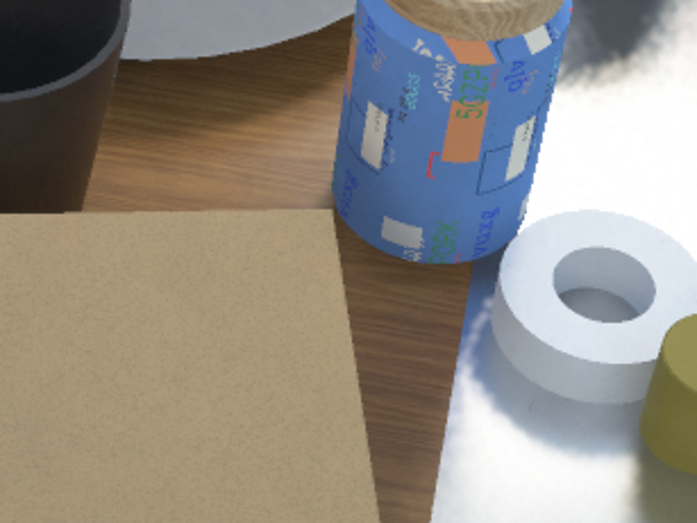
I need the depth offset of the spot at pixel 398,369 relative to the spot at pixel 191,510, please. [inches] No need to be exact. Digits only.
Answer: 6
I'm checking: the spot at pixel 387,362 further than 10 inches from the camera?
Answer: Yes.
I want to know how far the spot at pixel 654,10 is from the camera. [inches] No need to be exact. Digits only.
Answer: 35
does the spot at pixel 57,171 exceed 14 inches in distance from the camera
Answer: Yes.
